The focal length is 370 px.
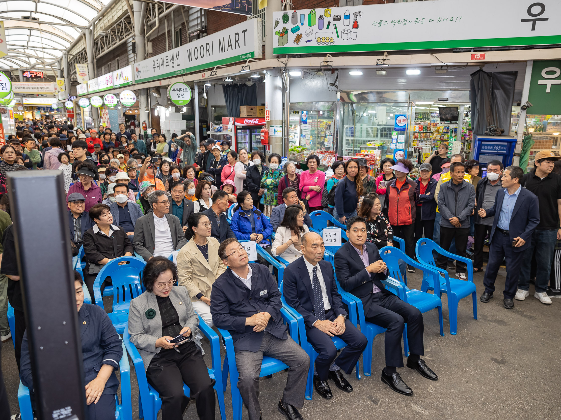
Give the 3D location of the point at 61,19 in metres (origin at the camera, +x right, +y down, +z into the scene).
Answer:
(-15.58, -13.61, 26.51)

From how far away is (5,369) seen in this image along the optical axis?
3.67 meters

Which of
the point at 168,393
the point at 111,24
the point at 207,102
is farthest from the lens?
the point at 111,24

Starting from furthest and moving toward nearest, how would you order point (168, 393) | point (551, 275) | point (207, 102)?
1. point (207, 102)
2. point (551, 275)
3. point (168, 393)

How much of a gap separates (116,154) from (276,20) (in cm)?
523

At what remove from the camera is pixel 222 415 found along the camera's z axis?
9.84 feet

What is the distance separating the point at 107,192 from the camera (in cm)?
633

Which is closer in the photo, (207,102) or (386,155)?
(386,155)

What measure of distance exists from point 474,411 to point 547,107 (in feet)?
21.1

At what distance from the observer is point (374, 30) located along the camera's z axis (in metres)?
7.87

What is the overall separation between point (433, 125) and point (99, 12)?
23.0 meters

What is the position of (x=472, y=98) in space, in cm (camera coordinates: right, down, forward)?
(409, -240, 789)

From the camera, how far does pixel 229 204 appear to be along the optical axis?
6435 mm

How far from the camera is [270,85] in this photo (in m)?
9.53

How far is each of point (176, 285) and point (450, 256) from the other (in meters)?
3.51

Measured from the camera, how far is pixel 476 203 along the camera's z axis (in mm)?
5857

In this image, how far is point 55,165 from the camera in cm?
821

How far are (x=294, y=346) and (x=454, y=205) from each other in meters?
3.74

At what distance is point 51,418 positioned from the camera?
0.69 meters

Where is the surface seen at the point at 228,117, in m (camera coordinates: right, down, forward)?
(-1.74, -3.06, 12.29)

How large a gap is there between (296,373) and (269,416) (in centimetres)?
44

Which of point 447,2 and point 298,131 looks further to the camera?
point 298,131

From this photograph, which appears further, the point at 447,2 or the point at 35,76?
the point at 35,76
